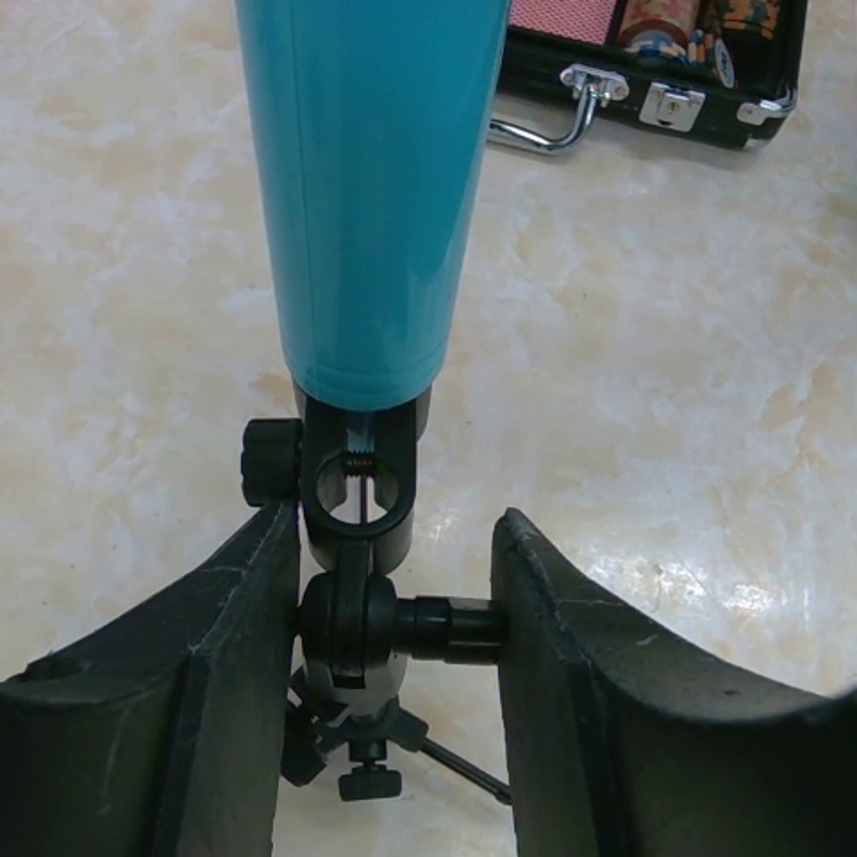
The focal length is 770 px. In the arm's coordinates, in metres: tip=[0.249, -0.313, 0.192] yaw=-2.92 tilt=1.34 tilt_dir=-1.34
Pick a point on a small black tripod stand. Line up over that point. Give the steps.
Small black tripod stand: pixel (324, 454)
Spot straight below the gripper: (391, 528)
Error right in the image ~ -0.012 m
Error up in the image ~ 0.010 m
Image right, in the arm's axes = (cos(yaw), sin(yaw)) = (cos(-2.92), sin(-2.92)) = (-0.976, -0.220)
Image up, in the arm's axes = (-sin(yaw), cos(yaw)) = (0.220, -0.976)
Move = error right * image right + error up * image up = -0.012 * (-0.976, -0.220) + 0.010 * (0.220, -0.976) = (0.014, -0.007) m
New position = tip + move = (0.249, -0.313) + (0.014, -0.007) = (0.263, -0.320) m
Length of the move = sqrt(0.014**2 + (-0.007)**2) = 0.016 m
Lined up already (within 0.02 m)? 0.016 < 0.02, so yes
